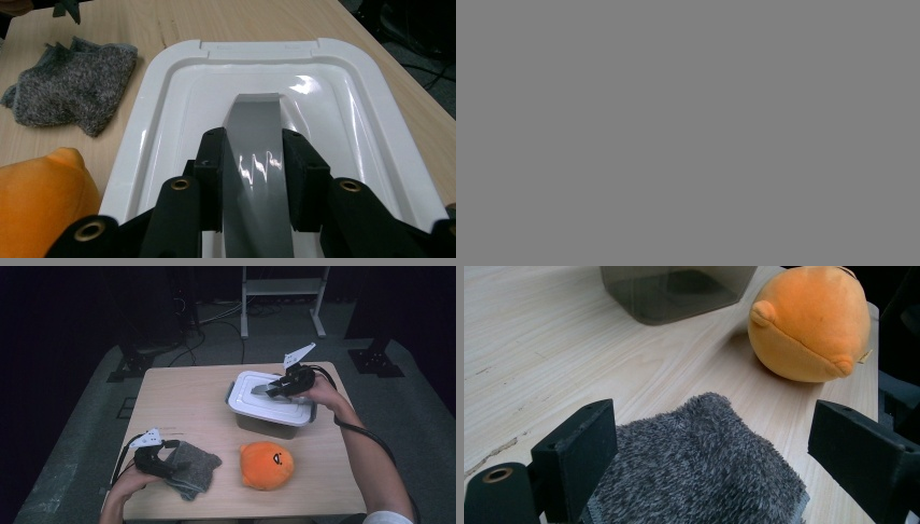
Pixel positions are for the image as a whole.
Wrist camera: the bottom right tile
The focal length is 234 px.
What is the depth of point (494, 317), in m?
0.255
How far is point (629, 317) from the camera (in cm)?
29.8
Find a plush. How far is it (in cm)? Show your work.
Location: (808, 323)
Edges: (748, 324), (869, 324)
Size in the image = 869 - 748 = 121 px
Real size: about 11.5 cm
Distance = focal length * real size / size in the image = 234 * 11.5 / 121 = 22.2 cm
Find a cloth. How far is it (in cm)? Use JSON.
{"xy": [700, 470], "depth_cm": 14.8}
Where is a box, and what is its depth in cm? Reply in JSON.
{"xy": [674, 291], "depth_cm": 27.2}
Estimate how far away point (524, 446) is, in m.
0.170
